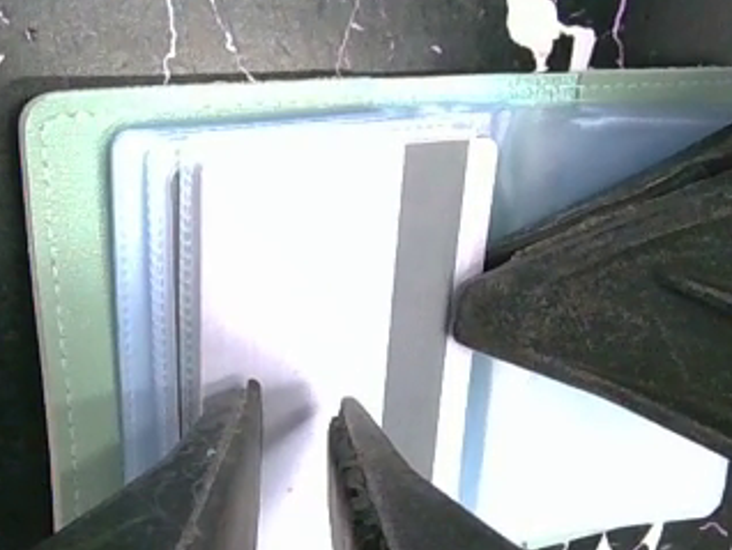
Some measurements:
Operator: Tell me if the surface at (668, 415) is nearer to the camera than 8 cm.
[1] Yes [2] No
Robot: 2
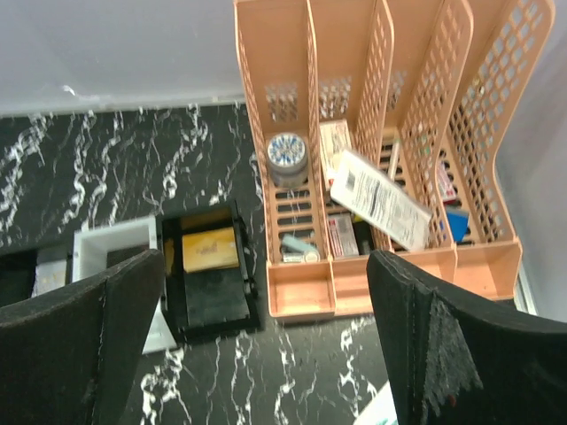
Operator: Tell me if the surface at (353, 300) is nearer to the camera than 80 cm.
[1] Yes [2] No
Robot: 1
